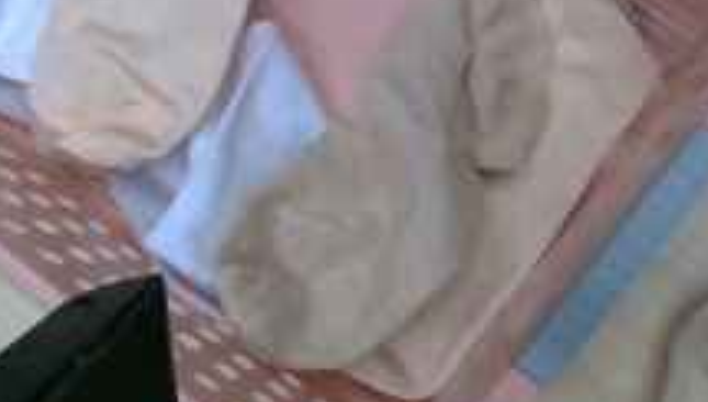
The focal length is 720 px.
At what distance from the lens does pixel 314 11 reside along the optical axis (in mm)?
283

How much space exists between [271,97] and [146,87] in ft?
0.147

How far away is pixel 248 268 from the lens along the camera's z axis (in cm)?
23.8

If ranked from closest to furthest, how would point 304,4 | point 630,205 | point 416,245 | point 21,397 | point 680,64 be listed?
point 21,397 → point 630,205 → point 416,245 → point 680,64 → point 304,4

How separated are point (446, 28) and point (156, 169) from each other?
0.392ft

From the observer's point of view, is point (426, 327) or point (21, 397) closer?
point (21, 397)

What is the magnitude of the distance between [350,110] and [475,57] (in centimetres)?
5.0

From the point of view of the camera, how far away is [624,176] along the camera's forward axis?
0.729 feet

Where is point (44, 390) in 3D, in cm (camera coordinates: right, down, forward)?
(-2.9, 1.8, 6.8)

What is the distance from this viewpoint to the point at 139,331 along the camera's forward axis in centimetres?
8.8

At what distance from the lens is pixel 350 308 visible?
247 millimetres

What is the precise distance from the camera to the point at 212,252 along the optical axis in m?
0.244

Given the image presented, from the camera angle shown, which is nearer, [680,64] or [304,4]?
[680,64]

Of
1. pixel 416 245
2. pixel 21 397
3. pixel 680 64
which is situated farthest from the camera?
pixel 680 64

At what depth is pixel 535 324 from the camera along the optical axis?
7.43 inches

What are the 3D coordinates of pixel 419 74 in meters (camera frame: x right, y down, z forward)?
(0.023, -0.043, 0.247)

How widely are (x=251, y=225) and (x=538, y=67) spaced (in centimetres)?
11.7

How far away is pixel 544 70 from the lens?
0.854 ft

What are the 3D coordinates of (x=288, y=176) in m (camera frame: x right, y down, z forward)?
(-0.022, -0.008, 0.254)

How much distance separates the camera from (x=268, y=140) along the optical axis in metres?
0.259

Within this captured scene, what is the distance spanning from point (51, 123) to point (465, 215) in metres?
0.154

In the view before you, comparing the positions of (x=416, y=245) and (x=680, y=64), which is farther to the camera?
(x=680, y=64)
